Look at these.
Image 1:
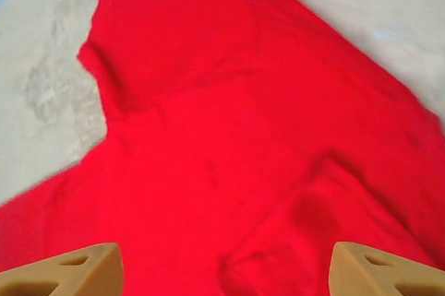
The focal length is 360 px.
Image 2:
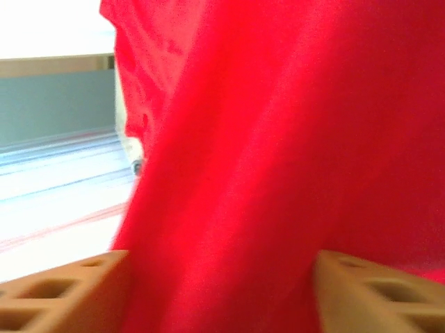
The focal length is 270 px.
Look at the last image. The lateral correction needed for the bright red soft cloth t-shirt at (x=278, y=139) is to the right.
